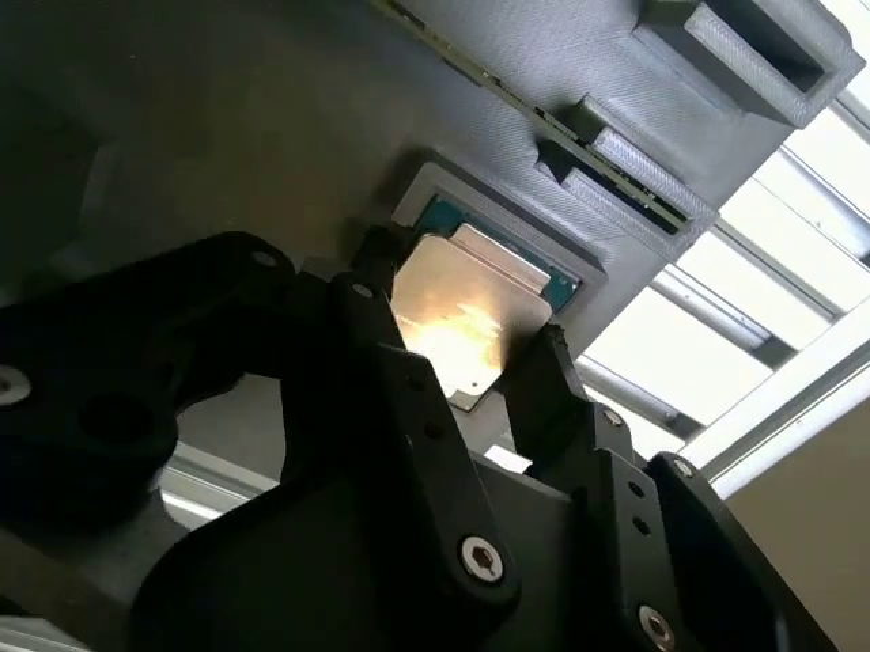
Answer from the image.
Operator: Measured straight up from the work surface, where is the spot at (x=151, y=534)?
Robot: It's 99 mm up.
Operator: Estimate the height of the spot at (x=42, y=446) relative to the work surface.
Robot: It's 97 mm up.
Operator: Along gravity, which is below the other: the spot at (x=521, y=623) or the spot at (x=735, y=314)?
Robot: The spot at (x=735, y=314) is lower.
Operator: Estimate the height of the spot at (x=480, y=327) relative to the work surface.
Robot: It's 16 mm up.
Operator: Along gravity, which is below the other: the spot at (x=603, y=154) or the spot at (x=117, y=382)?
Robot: It's the spot at (x=603, y=154).
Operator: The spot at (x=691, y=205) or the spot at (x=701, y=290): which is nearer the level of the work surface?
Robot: It's the spot at (x=701, y=290).
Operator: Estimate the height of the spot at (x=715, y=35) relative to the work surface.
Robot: Its height is 27 mm.
